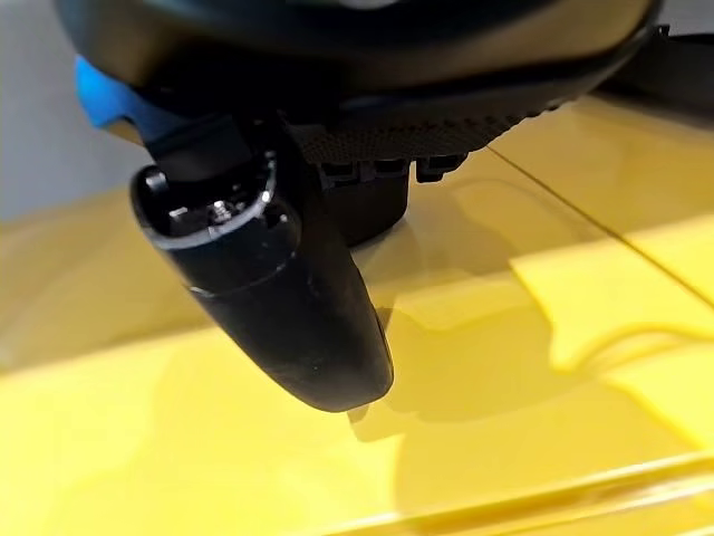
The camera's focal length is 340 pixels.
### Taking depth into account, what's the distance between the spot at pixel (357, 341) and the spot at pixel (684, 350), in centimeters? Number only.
13.5

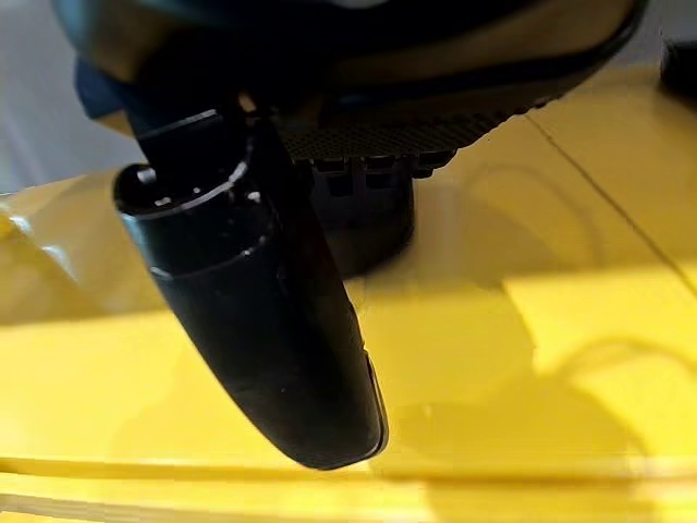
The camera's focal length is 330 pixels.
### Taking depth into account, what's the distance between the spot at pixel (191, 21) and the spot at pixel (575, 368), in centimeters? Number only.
20.4

